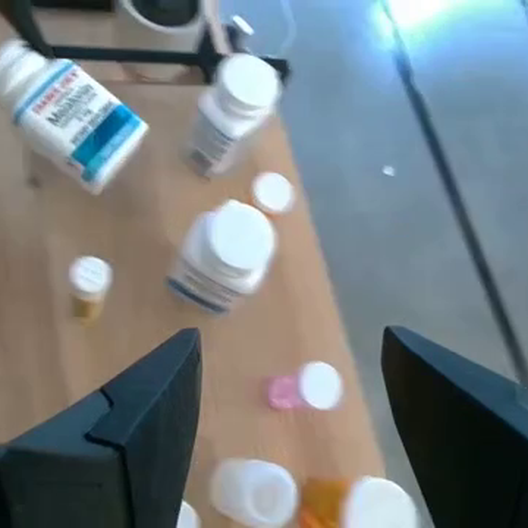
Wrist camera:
Q1. To get the white bottle at pixel <79, 126> farther from the gripper, should someone slide it right or left in the camera image?
A1. Left

Q2. If the white bottle at pixel <79, 126> slid a bit rightward in the camera's view, would the room between it and the gripper become smaller or larger?
A2. Smaller

